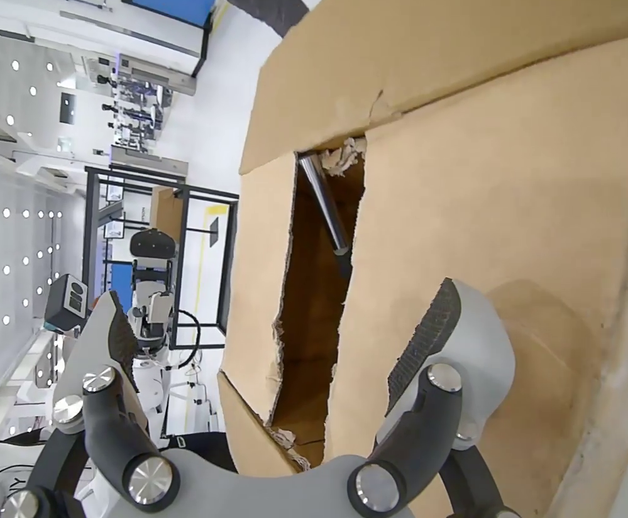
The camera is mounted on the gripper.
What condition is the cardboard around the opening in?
Torn, with ragged edges
In terms of distance to the camera, which is greater: the surface at (44, 175) or the point @ (327, 213)? Answer in JSON.
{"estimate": "surface at (44, 175)"}
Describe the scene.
A two-fingered gripper is held near a brown cardboard box with a ragged opening, and a shiny metallic rod shows inside it. The view is turned sideways, with a bright, white-floored indoor workspace in the background. Black frames and various pieces of equipment stand around the room.
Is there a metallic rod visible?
Yes, a shiny one
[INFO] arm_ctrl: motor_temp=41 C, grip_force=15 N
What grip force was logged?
The logged grip force was 15 N.
